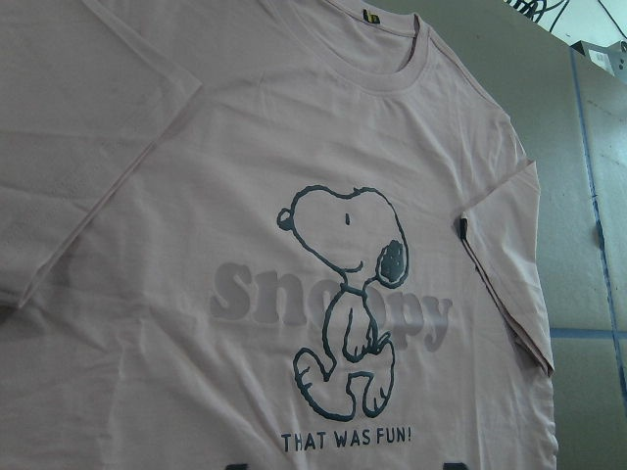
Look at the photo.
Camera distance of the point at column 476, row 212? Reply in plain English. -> The point at column 476, row 212 sits about 42.7 centimetres away.
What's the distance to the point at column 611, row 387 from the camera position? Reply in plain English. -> It's about 51.0 centimetres away.
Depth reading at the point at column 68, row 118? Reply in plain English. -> Somewhere near 24.8 centimetres.
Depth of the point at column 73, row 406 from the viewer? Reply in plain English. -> Estimated at 22.1 centimetres.
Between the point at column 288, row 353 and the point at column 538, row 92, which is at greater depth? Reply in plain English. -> Looks like the point at column 538, row 92.
